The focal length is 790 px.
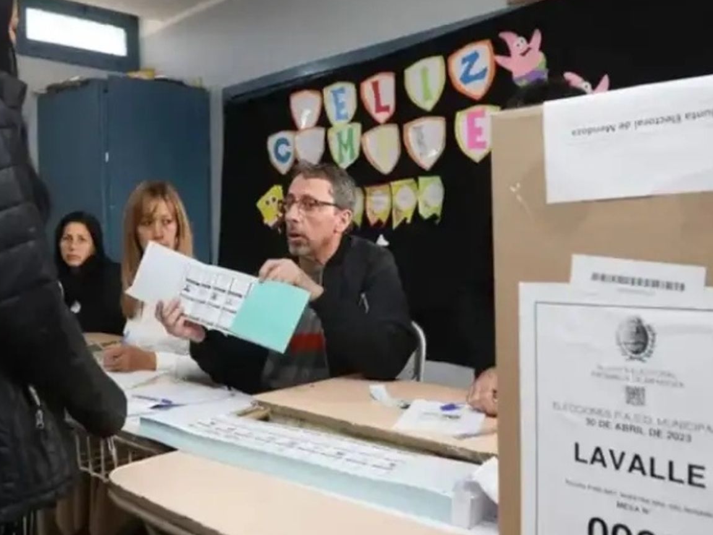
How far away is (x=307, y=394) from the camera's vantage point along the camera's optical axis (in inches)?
63.9

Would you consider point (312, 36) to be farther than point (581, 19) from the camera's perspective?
Yes

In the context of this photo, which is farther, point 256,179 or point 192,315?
point 256,179

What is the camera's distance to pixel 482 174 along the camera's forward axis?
110 inches

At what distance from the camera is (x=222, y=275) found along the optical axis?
176cm

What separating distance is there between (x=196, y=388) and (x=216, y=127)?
7.89 ft

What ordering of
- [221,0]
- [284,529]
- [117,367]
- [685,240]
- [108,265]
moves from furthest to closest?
[221,0], [108,265], [117,367], [284,529], [685,240]

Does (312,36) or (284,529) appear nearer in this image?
(284,529)

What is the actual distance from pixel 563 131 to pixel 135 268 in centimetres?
214

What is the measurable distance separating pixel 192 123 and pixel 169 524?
3.19 m

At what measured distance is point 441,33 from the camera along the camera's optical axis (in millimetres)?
2911

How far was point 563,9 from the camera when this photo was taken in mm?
2532

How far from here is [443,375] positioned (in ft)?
9.88

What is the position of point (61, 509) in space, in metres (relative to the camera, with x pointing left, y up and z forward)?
(0.66, -0.54, 1.77)

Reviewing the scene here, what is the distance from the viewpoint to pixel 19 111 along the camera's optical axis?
1.10 metres

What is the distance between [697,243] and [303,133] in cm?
299

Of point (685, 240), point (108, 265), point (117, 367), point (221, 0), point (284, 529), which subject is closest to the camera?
point (685, 240)

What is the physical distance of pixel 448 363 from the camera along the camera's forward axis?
117 inches

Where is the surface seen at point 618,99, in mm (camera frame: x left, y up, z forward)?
(-195, 125, 593)

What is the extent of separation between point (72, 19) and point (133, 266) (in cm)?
211

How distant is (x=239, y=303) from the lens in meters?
1.69

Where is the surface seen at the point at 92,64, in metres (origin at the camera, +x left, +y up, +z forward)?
(1.44, 1.11, 4.26)

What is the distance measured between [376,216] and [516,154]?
8.29ft
